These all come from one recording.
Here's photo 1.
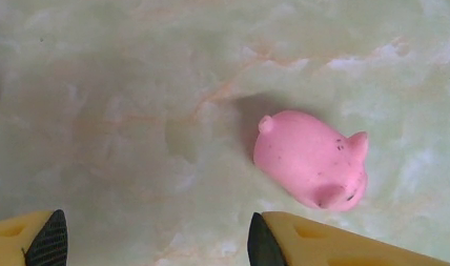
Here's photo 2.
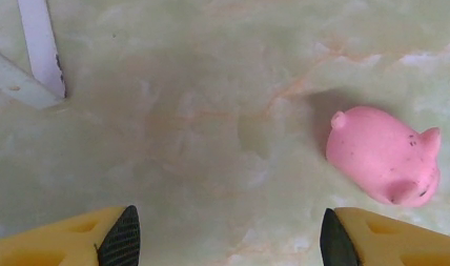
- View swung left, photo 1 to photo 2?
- yes
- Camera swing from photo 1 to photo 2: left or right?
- left
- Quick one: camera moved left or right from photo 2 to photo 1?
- right
